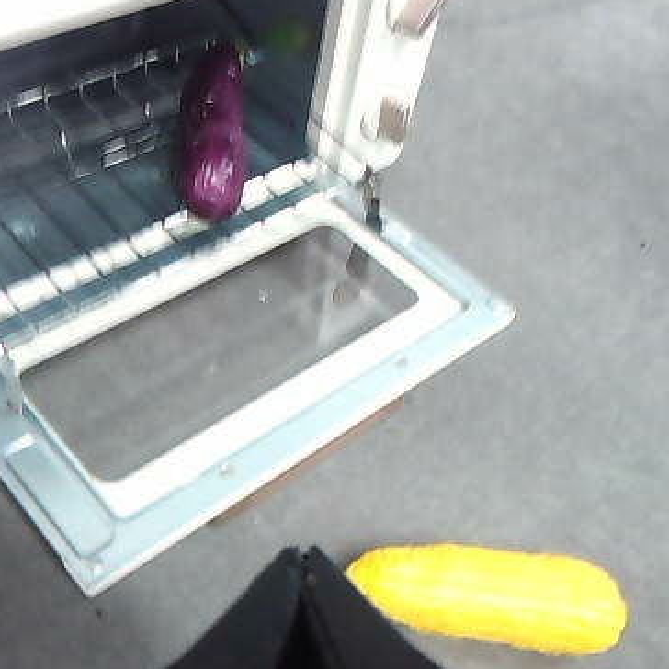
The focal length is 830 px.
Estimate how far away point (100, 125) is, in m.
0.58
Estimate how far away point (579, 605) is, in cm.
39.2
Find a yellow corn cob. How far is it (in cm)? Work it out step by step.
Pixel: (550, 603)
Edge pixels: (481, 639), (490, 549)
Span in pixels = √((490 − 481)² + (639 − 549)²) = 90 px
Real span ≈ 4.2 cm
Depth = focal length × real span ÷ span in pixels = 830 × 4.2 ÷ 90 = 38.7 cm
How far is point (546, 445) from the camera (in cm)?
49.4
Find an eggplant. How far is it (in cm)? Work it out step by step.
Pixel: (210, 184)
Edge pixels: (182, 132), (241, 132)
Span in pixels = 241 − 182 = 59 px
Real span ≈ 3.5 cm
Depth = focal length × real span ÷ span in pixels = 830 × 3.5 ÷ 59 = 49.2 cm
